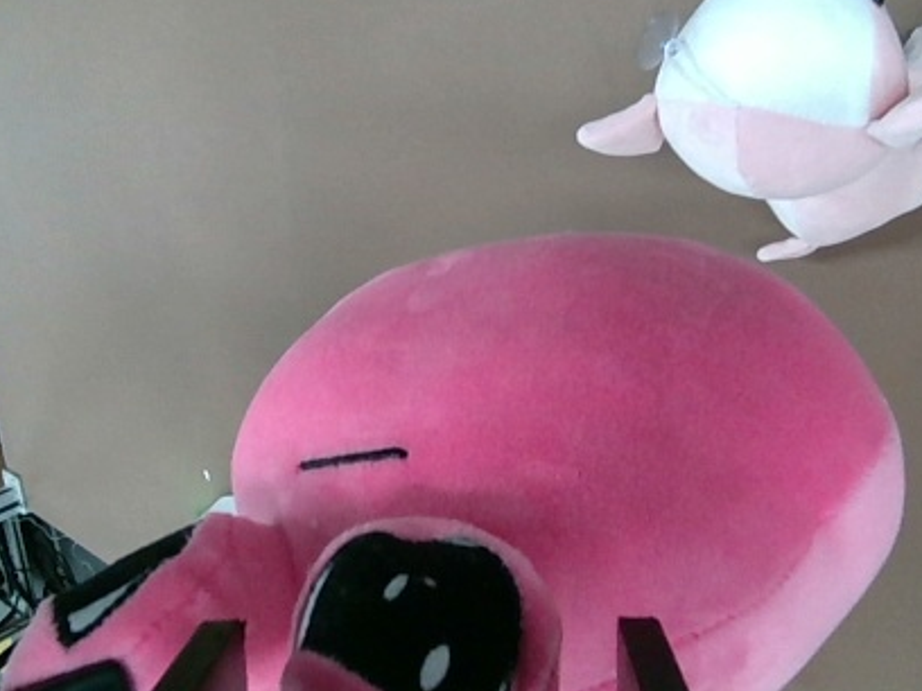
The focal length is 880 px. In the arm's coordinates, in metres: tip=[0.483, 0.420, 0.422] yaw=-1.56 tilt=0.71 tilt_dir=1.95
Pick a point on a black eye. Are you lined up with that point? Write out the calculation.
Black eye: pixel (414, 635)
Where the gripper would land if lowered vertically: (429, 651)
Error right in the picture ≈ -0.002 m
Error up in the picture ≈ 0.004 m
Picture right, in the arm's axes = (cos(yaw), sin(yaw)) = (cos(-1.56), sin(-1.56)) = (0.011, -1.000)
Picture up, in the arm's axes = (-sin(yaw), cos(yaw)) = (1.000, 0.011)
Move = error right * picture right + error up * picture up = -0.002 * (0.011, -1.000) + 0.004 * (1.000, 0.011) = (0.004, 0.002) m
New position = tip + move = (0.483, 0.420) + (0.004, 0.002) = (0.487, 0.422) m
Distance to move = sqrt(0.004^2 + 0.002^2) = 0.004 m
Lined up (within 0.02 m)? 0.004 < 0.02, so yes
